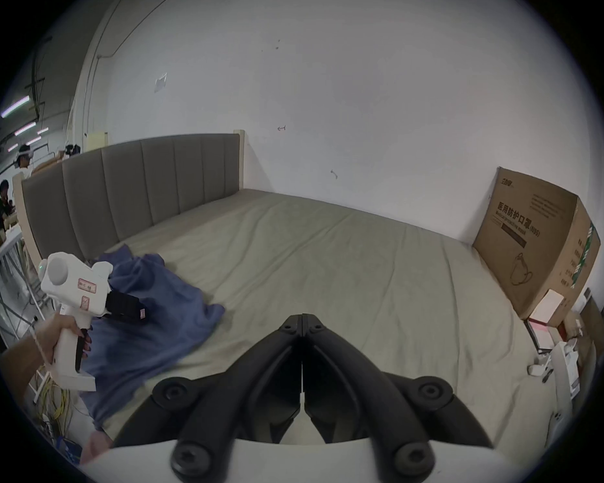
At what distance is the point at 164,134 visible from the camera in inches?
46.57

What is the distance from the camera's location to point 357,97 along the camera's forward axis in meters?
0.706

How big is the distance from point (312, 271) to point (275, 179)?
2.538 feet

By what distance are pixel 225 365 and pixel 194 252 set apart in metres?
0.344

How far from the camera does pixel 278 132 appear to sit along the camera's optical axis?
923 millimetres

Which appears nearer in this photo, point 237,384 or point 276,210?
point 237,384

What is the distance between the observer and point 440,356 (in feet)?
0.821

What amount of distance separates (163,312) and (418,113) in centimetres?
119.7

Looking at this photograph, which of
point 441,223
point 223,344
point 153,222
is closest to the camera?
point 223,344

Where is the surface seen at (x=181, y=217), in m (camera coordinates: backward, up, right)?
(-0.664, 0.103, -0.508)

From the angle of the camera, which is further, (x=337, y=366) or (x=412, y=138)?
(x=412, y=138)

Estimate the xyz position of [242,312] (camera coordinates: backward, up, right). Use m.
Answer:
(-0.325, -0.137, -0.113)

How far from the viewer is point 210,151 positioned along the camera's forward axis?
0.773 meters

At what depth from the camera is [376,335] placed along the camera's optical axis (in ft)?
1.004

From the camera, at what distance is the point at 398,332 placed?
31.2cm

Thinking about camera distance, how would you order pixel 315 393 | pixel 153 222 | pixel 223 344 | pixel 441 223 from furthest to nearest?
pixel 441 223 → pixel 153 222 → pixel 223 344 → pixel 315 393

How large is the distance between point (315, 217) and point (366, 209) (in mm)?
351

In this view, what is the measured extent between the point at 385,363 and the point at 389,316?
118 millimetres

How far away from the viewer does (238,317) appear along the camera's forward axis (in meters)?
0.314

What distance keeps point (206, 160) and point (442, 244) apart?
120.5 cm

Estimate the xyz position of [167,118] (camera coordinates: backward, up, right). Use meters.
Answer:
(-1.098, 1.095, -1.194)

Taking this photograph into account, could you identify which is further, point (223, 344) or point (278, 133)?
point (278, 133)

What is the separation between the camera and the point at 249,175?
1103mm
